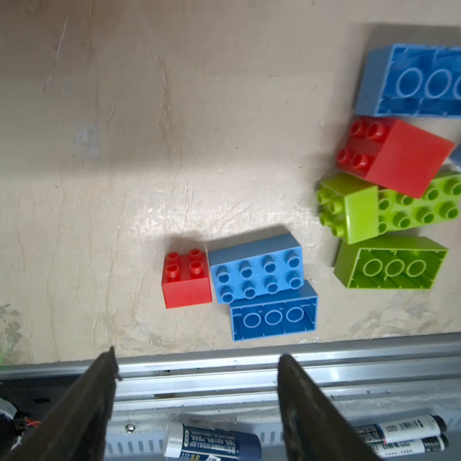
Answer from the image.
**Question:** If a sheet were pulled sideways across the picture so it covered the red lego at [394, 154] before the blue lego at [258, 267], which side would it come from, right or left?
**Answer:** right

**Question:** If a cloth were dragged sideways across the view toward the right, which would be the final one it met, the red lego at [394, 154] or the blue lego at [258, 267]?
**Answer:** the red lego

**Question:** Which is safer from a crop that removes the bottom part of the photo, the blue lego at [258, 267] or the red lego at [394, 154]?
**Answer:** the red lego

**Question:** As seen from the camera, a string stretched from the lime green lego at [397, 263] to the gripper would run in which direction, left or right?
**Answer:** left

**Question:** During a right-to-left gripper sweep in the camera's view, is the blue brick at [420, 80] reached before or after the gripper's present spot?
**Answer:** before

